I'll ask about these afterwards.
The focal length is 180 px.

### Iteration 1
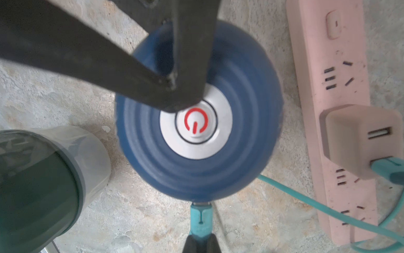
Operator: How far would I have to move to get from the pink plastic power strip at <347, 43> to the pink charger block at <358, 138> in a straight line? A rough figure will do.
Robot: 80 mm
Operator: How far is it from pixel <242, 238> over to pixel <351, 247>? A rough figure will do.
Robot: 133 mm
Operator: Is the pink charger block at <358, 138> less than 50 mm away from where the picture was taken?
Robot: no

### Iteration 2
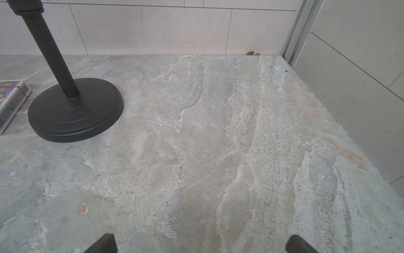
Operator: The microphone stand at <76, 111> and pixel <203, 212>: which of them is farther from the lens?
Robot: the microphone stand at <76, 111>
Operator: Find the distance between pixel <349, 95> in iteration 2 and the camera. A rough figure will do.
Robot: 273 mm
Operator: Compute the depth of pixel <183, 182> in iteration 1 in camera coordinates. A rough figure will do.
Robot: 79 mm
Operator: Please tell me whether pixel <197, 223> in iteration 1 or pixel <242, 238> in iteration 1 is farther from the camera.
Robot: pixel <242, 238> in iteration 1
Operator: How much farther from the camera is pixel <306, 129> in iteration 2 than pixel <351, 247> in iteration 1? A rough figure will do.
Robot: 63 mm
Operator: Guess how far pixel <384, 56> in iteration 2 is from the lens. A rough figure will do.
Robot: 235 mm
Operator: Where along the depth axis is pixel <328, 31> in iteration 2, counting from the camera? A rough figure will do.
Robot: 327 mm
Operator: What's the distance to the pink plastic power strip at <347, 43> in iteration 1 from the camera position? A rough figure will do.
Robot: 150 mm
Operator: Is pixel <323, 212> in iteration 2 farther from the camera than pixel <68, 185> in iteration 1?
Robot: yes
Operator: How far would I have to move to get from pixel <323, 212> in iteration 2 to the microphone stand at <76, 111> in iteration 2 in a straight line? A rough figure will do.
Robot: 323 mm
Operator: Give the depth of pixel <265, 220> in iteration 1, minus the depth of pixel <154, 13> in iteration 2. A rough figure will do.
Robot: -160 mm
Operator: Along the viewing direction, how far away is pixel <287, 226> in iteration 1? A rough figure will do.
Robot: 205 mm
